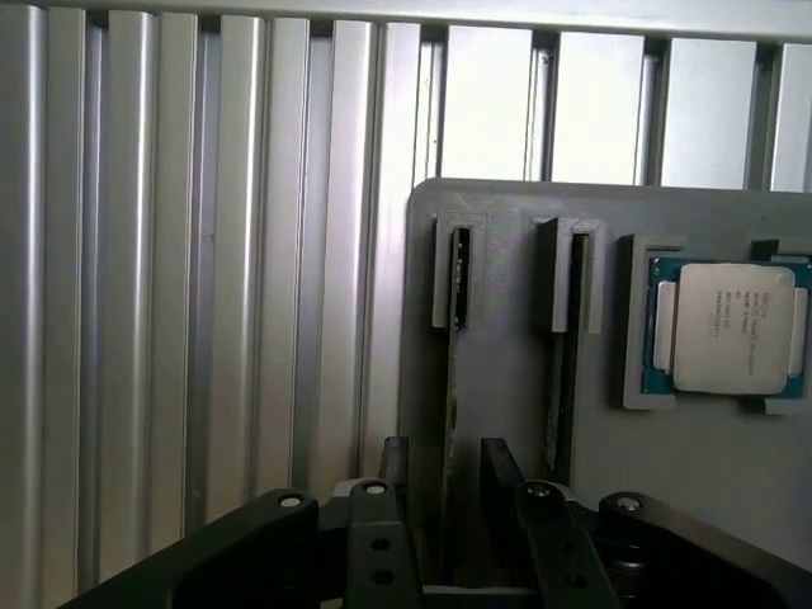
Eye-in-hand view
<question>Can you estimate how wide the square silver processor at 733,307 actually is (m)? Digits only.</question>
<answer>0.04</answer>
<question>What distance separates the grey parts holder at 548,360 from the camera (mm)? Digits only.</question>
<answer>176</answer>
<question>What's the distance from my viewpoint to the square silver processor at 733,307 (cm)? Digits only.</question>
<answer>16</answer>
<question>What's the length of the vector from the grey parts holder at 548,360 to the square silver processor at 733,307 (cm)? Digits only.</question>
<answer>6</answer>
